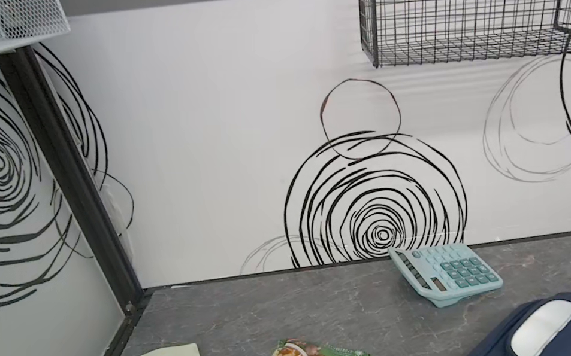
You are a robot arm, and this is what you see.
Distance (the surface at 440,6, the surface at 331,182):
286 mm
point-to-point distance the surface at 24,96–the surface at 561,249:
787 mm
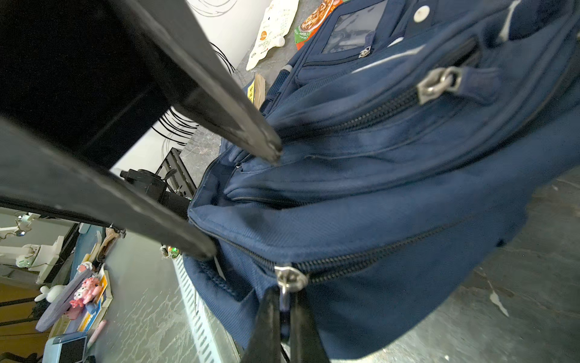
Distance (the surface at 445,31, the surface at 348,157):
57 mm
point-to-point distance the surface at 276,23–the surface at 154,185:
499 mm
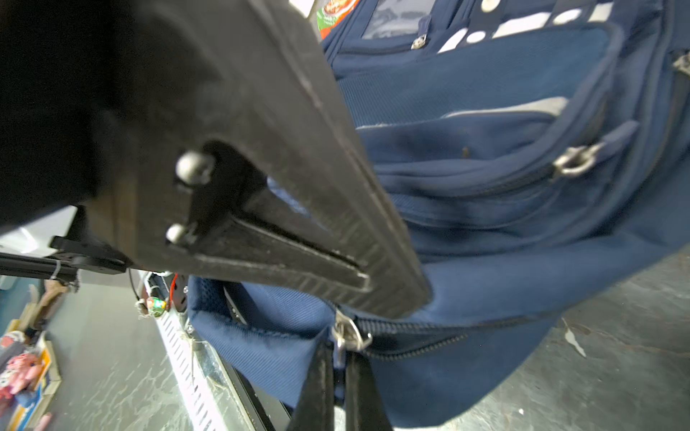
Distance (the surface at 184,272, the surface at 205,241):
10 mm
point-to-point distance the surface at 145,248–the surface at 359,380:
66 mm
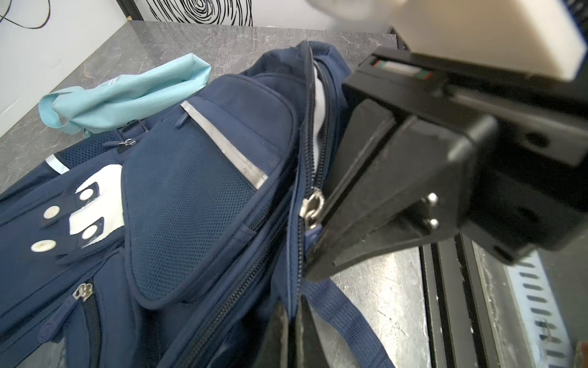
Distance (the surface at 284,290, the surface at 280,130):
92 mm
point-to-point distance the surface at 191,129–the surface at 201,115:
20 mm
